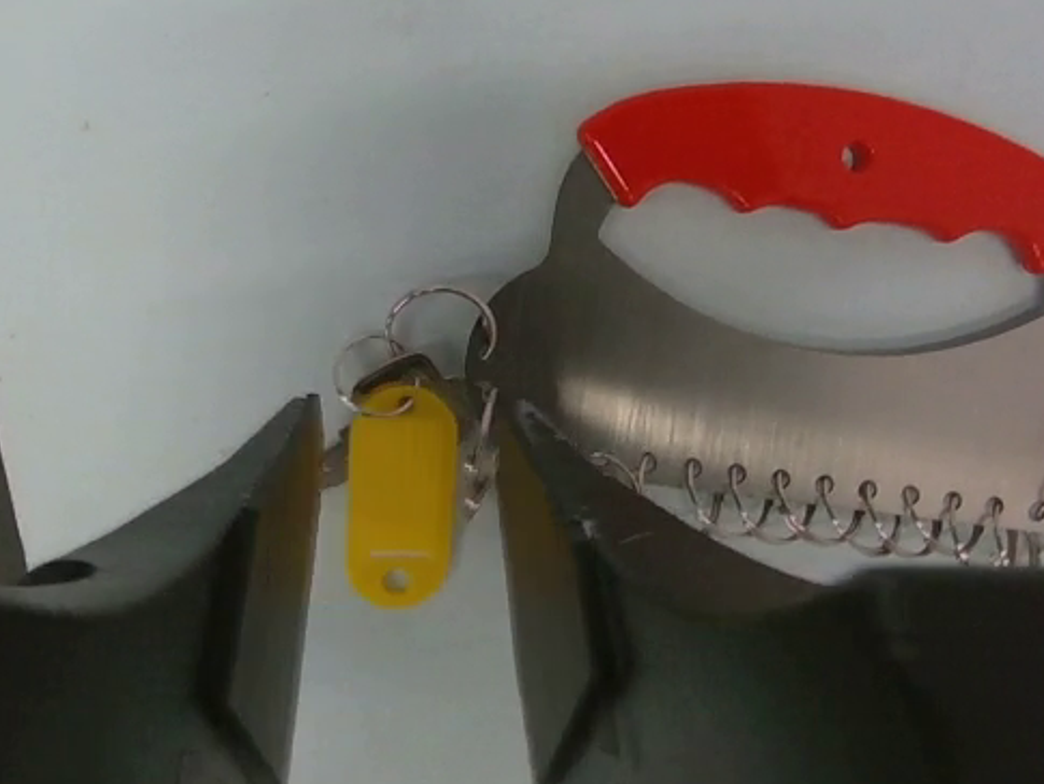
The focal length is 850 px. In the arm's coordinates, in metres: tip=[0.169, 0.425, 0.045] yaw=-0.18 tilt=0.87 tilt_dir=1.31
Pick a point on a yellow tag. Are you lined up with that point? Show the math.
Yellow tag: at (401, 457)
Going straight down, the gripper lands at: (404, 411)
Error right in the picture ~ -0.001 m
Error up in the picture ~ -0.008 m
Picture right, in the arm's axes = (cos(yaw), sin(yaw)) = (cos(-0.18), sin(-0.18)) = (0.984, -0.179)
Picture up, in the arm's axes = (-sin(yaw), cos(yaw)) = (0.179, 0.984)
Move = error right * picture right + error up * picture up = -0.001 * (0.984, -0.179) + (-0.008) * (0.179, 0.984) = (-0.002, -0.008) m
Target = tip + move = (0.169, 0.425) + (-0.002, -0.008) = (0.167, 0.417) m
Distance to move = sqrt((-0.002)**2 + (-0.008)**2) = 0.008 m
Lined up (within 0.02 m)? 0.008 < 0.02, so yes
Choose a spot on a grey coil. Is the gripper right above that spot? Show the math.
Grey coil: at (722, 511)
Going straight down, the gripper lands at: (404, 411)
Error right in the picture ~ 0.073 m
Error up in the picture ~ -0.026 m
Picture right, in the arm's axes = (cos(yaw), sin(yaw)) = (cos(-0.18), sin(-0.18)) = (0.984, -0.179)
Picture up, in the arm's axes = (-sin(yaw), cos(yaw)) = (0.179, 0.984)
Move = error right * picture right + error up * picture up = 0.073 * (0.984, -0.179) + (-0.026) * (0.179, 0.984) = (0.067, -0.039) m
Target = tip + move = (0.169, 0.425) + (0.067, -0.039) = (0.236, 0.386) m
Distance to move = sqrt(0.067**2 + (-0.039)**2) = 0.078 m
Lined up (within 0.02 m)? 0.078 >= 0.02, so no
